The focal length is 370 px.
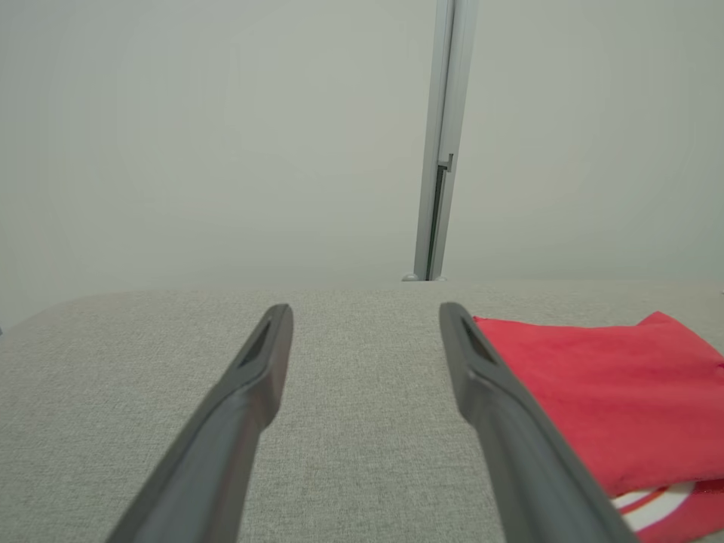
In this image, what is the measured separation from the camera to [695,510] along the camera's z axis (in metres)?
0.185

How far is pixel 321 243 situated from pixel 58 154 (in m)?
0.521

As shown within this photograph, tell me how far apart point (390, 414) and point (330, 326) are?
5.32 inches

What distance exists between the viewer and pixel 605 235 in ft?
2.612

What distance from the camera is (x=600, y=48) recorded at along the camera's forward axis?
655 millimetres

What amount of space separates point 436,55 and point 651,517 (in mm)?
717

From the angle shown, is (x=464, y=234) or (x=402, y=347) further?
(x=464, y=234)

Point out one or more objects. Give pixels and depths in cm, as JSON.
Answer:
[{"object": "garment", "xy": [638, 400], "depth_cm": 23.1}]

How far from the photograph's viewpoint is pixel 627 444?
0.203 metres

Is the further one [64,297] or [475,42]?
[64,297]

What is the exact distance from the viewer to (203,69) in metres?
0.662

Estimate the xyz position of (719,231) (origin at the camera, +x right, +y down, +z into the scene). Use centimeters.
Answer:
(82.3, -9.5, 79.2)

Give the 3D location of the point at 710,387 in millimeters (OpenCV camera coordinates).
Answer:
(253, 84, 245)

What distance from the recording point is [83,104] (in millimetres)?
671

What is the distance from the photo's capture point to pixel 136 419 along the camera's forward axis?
0.263 metres

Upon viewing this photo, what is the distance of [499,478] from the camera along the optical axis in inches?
2.59

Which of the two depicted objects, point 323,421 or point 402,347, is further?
point 402,347

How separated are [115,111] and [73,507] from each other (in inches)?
27.51
